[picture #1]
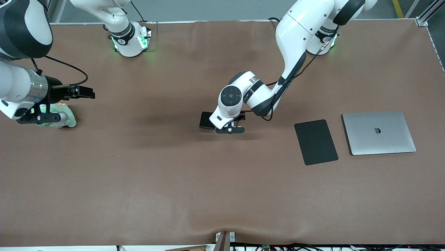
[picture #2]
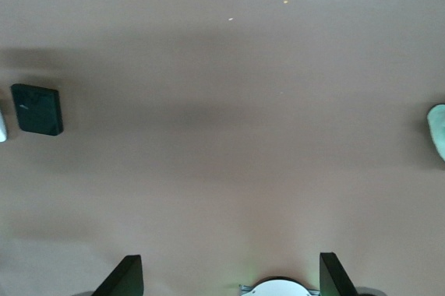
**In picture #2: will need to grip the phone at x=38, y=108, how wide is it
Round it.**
0.08 m

